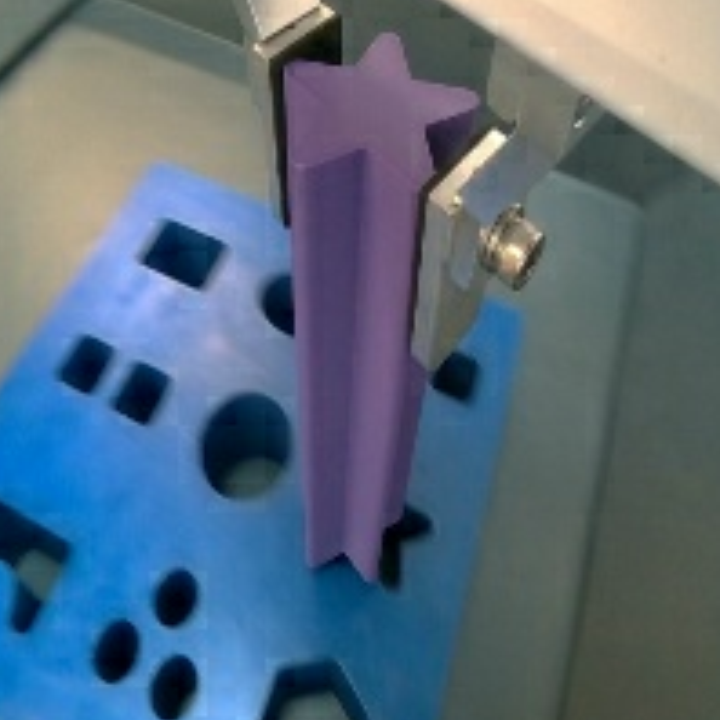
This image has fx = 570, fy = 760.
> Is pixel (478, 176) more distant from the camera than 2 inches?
yep
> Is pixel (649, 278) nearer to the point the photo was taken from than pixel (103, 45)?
yep
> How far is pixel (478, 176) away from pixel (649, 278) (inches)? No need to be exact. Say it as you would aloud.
twelve inches
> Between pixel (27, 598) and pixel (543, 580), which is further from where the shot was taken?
pixel (543, 580)
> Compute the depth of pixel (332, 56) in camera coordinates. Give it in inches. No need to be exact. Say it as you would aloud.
five inches
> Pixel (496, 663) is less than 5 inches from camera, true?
nope
